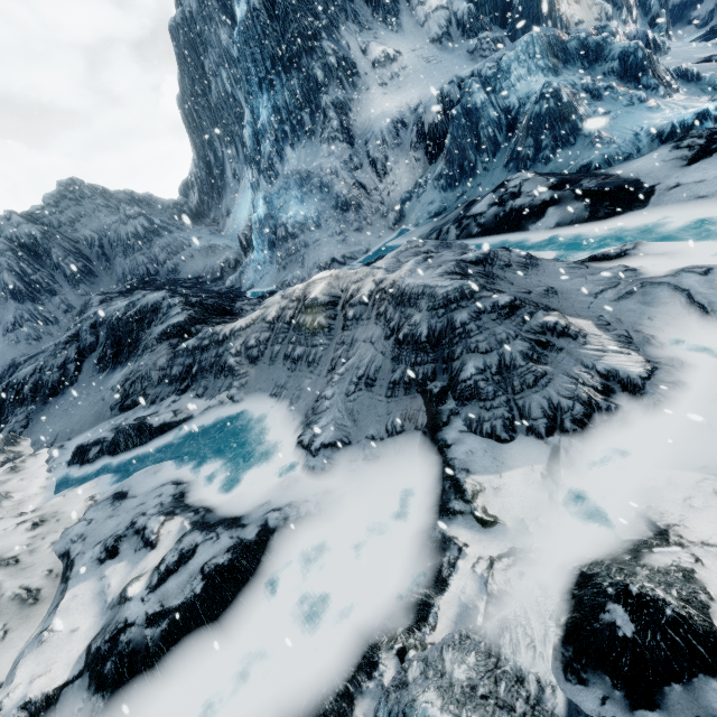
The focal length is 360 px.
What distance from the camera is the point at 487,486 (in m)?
4.38

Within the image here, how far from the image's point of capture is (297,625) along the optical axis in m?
4.30

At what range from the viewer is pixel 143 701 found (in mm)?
4113

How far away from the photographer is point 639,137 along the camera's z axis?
12609mm

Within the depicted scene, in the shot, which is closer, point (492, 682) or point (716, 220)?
point (492, 682)

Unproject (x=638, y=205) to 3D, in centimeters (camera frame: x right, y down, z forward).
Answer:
(719, -393, 922)

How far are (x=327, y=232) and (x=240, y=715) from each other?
18126mm

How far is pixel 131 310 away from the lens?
49.6 feet

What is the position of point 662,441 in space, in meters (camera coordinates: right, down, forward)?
(3.62, 0.99, 4.26)

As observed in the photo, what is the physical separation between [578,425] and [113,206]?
132 feet

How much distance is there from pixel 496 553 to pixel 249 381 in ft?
24.7

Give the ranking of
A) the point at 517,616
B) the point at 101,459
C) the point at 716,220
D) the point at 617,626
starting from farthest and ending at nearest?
the point at 101,459 > the point at 716,220 > the point at 517,616 > the point at 617,626

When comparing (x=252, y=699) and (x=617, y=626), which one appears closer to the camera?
(x=617, y=626)

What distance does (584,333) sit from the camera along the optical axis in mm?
5562

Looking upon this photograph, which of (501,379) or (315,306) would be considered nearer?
(501,379)

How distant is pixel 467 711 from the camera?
8.51 feet

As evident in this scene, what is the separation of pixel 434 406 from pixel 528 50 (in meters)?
18.5

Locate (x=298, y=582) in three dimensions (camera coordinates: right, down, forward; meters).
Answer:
(-0.79, 2.94, 4.72)

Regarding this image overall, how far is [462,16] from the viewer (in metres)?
24.8

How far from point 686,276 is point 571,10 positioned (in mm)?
30120

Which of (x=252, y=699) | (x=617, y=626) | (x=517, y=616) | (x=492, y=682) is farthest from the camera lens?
(x=252, y=699)

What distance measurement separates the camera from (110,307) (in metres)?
19.1

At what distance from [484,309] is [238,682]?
5.99 m
